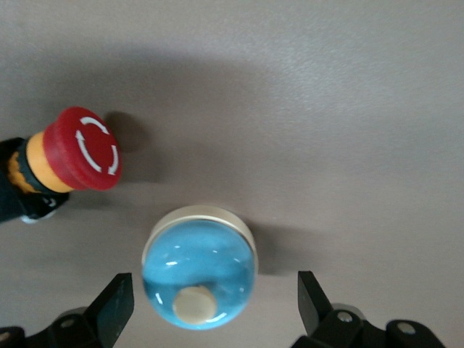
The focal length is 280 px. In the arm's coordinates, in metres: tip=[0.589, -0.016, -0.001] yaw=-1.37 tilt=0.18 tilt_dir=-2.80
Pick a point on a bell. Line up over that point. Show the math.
Bell: pixel (199, 272)
Spot straight below the gripper: (215, 277)
Gap right in the picture ≈ -0.005 m
Gap up in the picture ≈ 0.024 m
Picture right, in the arm's axes = (cos(yaw), sin(yaw)) = (cos(-1.37), sin(-1.37)) = (0.199, -0.980)
Picture up, in the arm's axes = (-sin(yaw), cos(yaw)) = (0.980, 0.199)
Move = gap right × picture right + gap up × picture up = -0.005 × (0.199, -0.980) + 0.024 × (0.980, 0.199) = (0.023, 0.010) m
New position = tip + move = (0.589, -0.016) + (0.023, 0.010) = (0.612, -0.006) m
Length of the move = √(0.023² + 0.010²) = 0.025 m
Lined up before moving (within 0.02 m)? 0.025 ≥ 0.02, so no
